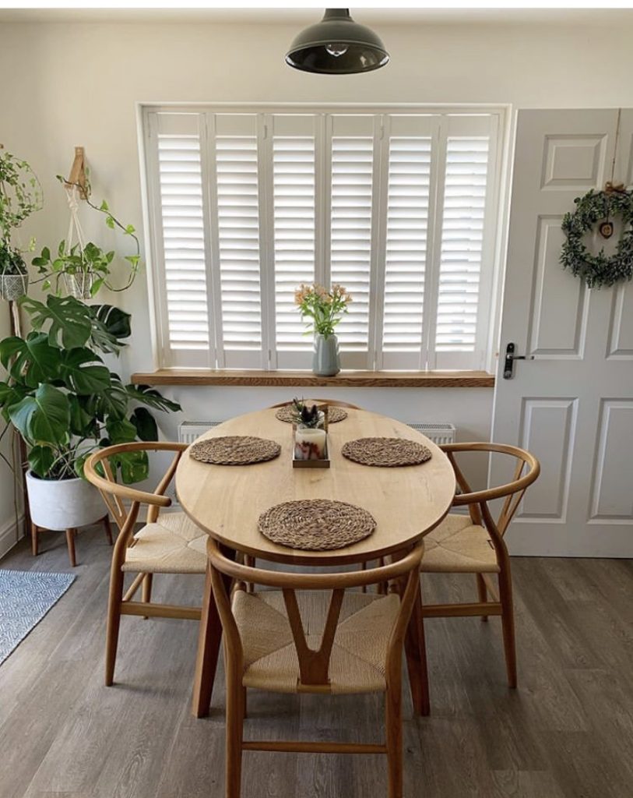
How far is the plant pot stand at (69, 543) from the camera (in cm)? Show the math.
Edges: (31, 547), (113, 538)
Real span ≈ 40.7 cm
Span in the image = √((113 - 31)² + (547 - 538)²) = 82 px
Focal length ≈ 580 px
Depth = focal length × real span / span in the image = 580 × 40.7 / 82 = 287.9 cm
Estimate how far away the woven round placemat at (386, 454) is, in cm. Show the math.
Edges: (341, 452), (431, 452)
Real span ≈ 32.1 cm
Span in the image = 431 - 341 = 90 px
Depth = focal length × real span / span in the image = 580 × 32.1 / 90 = 206.9 cm
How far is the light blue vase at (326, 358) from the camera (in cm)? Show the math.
Edges: (327, 334), (327, 377)
Real span ≈ 22.1 cm
Span in the image = 377 - 334 = 43 px
Depth = focal length × real span / span in the image = 580 × 22.1 / 43 = 298.1 cm
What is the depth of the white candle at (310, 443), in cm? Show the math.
Edges: (310, 427), (310, 460)
Real span ≈ 11.2 cm
Span in the image = 460 - 427 = 33 px
Depth = focal length × real span / span in the image = 580 × 11.2 / 33 = 196.8 cm
